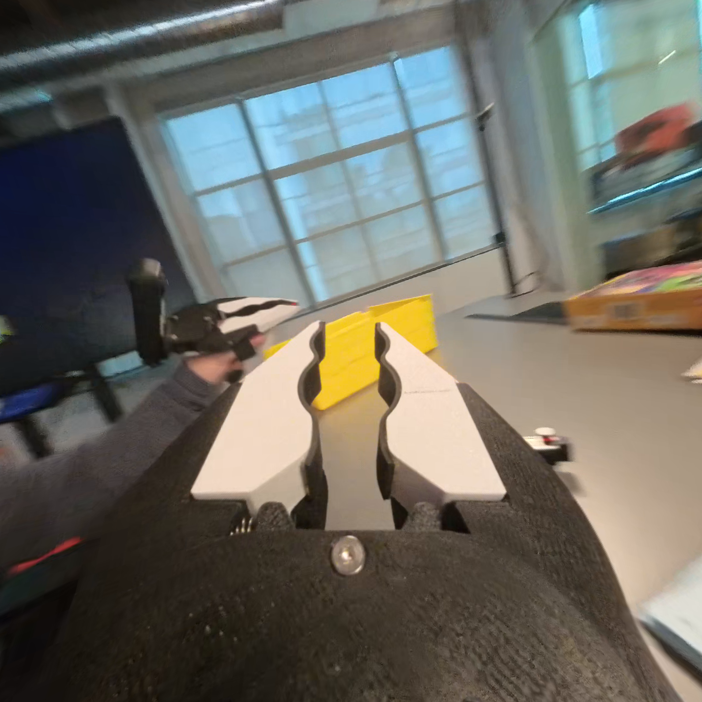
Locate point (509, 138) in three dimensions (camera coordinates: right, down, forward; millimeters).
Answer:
(1629, -2194, 3034)

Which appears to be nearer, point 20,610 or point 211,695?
point 211,695

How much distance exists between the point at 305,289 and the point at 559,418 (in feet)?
9.570

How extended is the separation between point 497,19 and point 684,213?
265.3cm

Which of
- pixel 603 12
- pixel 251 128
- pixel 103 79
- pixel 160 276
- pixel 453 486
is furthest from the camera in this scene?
pixel 603 12

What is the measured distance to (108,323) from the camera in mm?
1377

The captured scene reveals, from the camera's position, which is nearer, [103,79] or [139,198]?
[139,198]

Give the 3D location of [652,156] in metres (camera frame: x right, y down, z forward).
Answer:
(2.831, -1.830, 2.769)

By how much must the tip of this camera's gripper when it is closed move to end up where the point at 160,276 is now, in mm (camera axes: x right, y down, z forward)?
(-193, -62, 146)

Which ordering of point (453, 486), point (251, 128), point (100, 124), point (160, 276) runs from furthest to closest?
1. point (251, 128)
2. point (100, 124)
3. point (160, 276)
4. point (453, 486)

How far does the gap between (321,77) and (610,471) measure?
3.758m

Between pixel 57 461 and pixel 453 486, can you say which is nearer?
pixel 453 486

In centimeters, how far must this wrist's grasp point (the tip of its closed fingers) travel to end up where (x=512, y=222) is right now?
378.4

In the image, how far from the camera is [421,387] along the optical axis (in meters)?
0.093

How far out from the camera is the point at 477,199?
10.490ft

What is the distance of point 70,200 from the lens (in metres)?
1.297

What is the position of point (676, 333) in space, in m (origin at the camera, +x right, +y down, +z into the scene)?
(0.355, -0.018, 0.320)

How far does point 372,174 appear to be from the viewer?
299.3 centimetres

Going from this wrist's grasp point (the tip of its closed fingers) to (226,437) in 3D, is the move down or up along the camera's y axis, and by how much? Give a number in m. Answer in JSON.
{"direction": "down", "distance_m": 0.036}

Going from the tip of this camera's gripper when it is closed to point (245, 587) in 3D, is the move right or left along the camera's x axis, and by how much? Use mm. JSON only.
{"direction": "left", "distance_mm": 16}

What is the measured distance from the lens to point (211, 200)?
278.0cm

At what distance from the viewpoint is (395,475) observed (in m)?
0.071

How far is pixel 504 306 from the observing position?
0.705 metres

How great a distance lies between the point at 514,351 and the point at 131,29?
9.441 feet

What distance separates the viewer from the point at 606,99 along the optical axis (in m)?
3.221

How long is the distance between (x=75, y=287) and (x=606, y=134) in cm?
499.7

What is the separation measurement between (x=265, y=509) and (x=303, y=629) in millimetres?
22
